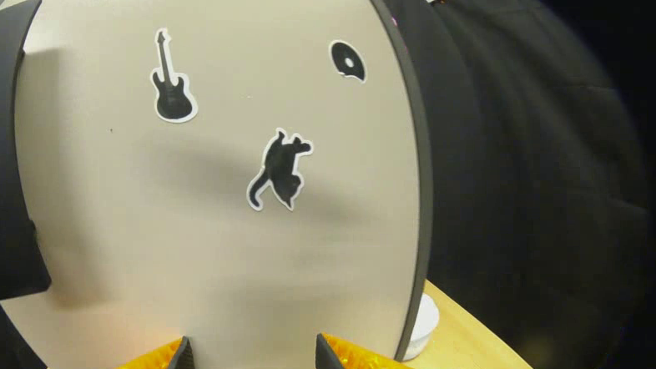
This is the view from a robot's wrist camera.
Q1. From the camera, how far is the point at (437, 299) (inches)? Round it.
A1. 27 in

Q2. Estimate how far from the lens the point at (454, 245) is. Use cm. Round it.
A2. 89 cm

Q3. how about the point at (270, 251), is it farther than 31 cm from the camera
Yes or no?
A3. no

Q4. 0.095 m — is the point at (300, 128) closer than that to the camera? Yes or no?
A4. no

